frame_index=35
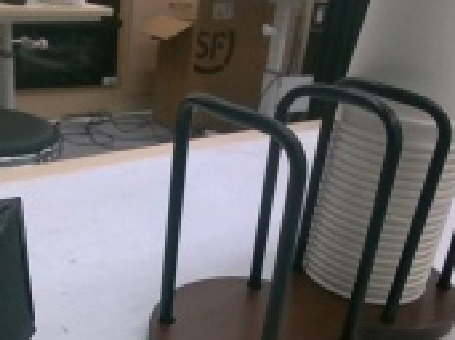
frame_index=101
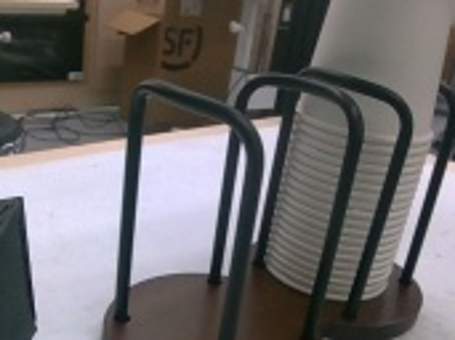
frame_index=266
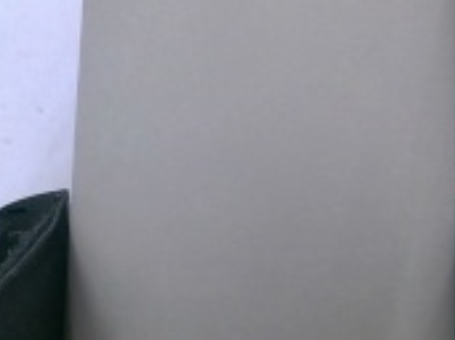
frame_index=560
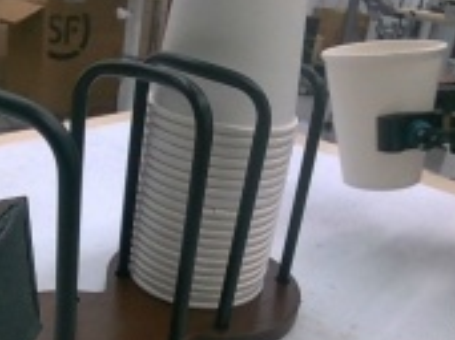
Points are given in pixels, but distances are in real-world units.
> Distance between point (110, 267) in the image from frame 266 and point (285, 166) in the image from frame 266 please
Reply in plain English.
Taking depth into account, point (110, 267) in the image from frame 266 and point (285, 166) in the image from frame 266 are 0.03 m apart.
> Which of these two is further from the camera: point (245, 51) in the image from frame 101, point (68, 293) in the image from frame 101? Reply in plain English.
Given point (245, 51) in the image from frame 101 and point (68, 293) in the image from frame 101, the farther one from the lens is point (245, 51) in the image from frame 101.
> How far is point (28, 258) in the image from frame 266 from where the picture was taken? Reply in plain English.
From the lens, point (28, 258) in the image from frame 266 is about 0.08 m away.
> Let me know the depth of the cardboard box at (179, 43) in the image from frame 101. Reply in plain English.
Looking through the camera, the cardboard box at (179, 43) in the image from frame 101 is about 2.58 m away.
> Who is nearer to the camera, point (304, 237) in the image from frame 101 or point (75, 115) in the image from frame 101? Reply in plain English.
From the camera's viewpoint, the closer of point (304, 237) in the image from frame 101 and point (75, 115) in the image from frame 101 is point (304, 237) in the image from frame 101.
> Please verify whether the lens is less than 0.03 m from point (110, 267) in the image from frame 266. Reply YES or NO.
NO
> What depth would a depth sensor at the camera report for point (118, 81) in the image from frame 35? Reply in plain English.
Point (118, 81) in the image from frame 35 lies at roughly 2.83 m from the camera.
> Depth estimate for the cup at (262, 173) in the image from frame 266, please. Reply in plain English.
The range from the camera to the cup at (262, 173) in the image from frame 266 is 0.08 m.
